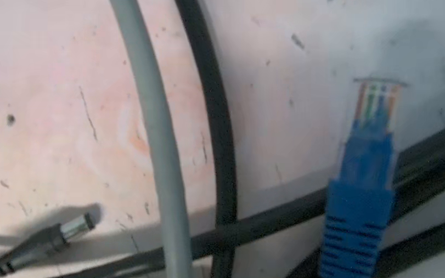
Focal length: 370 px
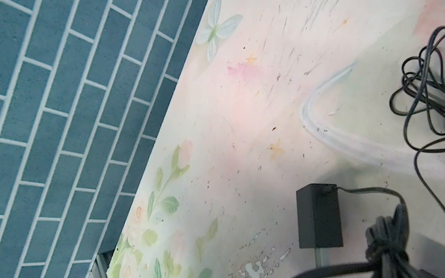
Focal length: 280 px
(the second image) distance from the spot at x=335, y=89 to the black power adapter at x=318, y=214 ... 120 millimetres
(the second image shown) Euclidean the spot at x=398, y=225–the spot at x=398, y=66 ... 165 millimetres
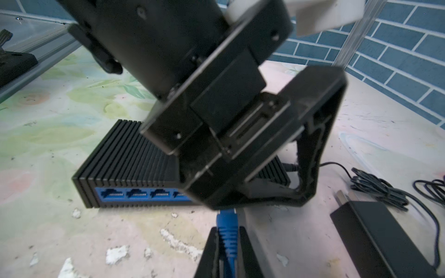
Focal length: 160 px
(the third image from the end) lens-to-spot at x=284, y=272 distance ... 105 millimetres
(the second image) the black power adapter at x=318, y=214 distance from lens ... 226 millimetres
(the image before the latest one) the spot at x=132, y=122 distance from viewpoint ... 586 millimetres
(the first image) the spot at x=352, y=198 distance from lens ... 84 millimetres
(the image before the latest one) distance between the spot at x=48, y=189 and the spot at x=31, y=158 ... 62 millimetres
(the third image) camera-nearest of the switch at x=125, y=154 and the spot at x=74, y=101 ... the switch at x=125, y=154
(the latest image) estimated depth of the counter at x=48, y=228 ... 100 millimetres
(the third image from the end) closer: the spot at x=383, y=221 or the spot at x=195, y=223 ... the spot at x=383, y=221
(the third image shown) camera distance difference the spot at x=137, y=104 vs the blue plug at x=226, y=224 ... 114 millimetres
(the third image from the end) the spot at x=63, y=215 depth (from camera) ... 113 millimetres
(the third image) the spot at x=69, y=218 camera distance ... 106 millimetres
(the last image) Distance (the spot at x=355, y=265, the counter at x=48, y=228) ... 214 millimetres
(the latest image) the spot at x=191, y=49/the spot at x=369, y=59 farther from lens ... the spot at x=369, y=59
